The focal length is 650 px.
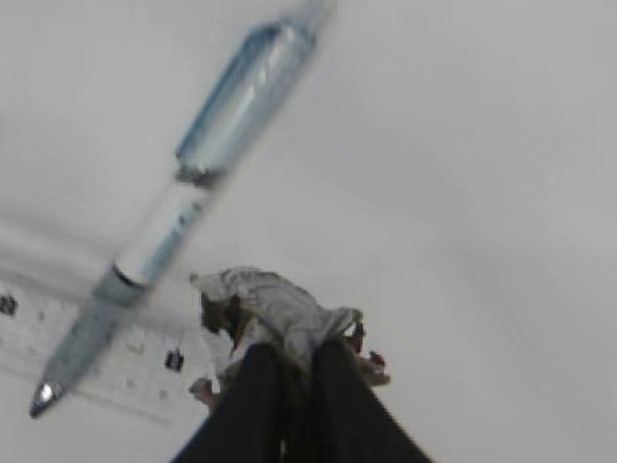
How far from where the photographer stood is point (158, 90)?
184 millimetres

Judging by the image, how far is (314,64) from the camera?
182mm

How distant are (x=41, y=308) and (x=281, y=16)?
4.24 inches

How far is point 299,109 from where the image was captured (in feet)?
0.610

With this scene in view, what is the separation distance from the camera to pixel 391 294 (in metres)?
0.201

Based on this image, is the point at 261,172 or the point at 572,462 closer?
the point at 261,172

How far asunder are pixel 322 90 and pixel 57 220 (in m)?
0.088

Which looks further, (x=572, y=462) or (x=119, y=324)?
(x=572, y=462)

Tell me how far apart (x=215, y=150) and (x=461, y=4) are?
0.078 meters

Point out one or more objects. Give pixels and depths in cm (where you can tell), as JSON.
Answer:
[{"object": "blue pen", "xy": [183, 207], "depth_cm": 18.3}, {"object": "clear ruler", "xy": [5, 320]}, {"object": "crumpled paper scrap", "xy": [277, 308], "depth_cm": 12.8}]

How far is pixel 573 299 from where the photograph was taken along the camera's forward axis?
201 millimetres

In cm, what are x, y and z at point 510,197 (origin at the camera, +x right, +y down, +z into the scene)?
(5.9, -1.0, 19.3)

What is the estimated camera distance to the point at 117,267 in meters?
0.190

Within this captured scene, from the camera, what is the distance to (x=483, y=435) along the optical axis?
0.696ft

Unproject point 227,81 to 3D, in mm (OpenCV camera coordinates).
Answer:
(-22, -41, 177)

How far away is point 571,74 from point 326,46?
69mm

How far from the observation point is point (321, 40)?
0.181m
